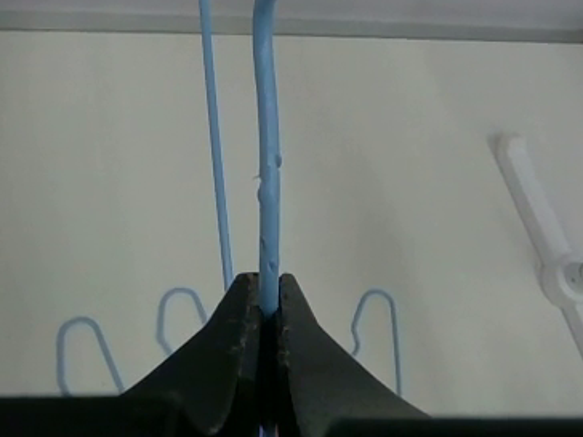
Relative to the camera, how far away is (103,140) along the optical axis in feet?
2.06

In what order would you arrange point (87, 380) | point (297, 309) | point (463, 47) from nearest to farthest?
point (297, 309) → point (87, 380) → point (463, 47)

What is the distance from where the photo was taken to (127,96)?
653mm

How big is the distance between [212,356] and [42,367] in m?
0.50

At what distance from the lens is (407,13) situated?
81.1 centimetres

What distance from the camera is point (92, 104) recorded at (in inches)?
25.10

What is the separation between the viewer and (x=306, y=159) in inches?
27.39

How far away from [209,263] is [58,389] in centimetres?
18.0

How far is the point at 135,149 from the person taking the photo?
2.084ft

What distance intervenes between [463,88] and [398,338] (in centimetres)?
34.6

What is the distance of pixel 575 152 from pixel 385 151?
279mm

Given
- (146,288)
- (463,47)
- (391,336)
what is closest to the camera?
(146,288)

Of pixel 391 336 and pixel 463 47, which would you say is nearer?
pixel 391 336

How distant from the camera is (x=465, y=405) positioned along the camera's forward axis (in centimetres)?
64.9

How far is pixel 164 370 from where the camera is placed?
0.283 feet

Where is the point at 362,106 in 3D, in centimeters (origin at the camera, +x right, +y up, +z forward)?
(8.4, 13.3, 74.6)

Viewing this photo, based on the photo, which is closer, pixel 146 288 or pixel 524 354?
pixel 146 288

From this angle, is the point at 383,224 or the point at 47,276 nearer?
the point at 47,276

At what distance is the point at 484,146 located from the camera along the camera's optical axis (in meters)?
0.78

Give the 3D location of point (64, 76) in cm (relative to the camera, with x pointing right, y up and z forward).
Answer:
(-23.7, 14.9, 63.9)

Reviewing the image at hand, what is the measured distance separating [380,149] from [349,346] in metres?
0.23

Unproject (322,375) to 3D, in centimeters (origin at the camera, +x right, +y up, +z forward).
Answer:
(0.4, -2.2, 8.7)

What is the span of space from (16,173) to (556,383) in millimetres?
604
